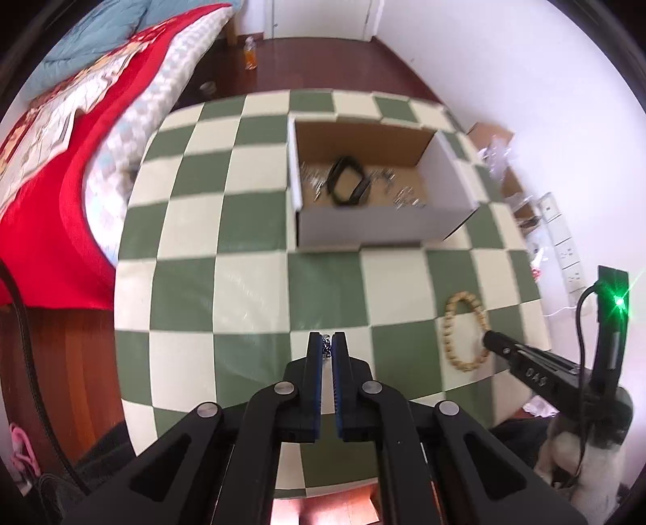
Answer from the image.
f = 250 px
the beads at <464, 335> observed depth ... 233 millimetres
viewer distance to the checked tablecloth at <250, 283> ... 228 millimetres
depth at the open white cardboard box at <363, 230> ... 224 millimetres
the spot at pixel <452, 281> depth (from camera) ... 252 millimetres
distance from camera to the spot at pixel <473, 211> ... 207 millimetres
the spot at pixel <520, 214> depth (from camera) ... 664 millimetres
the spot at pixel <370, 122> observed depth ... 228 millimetres
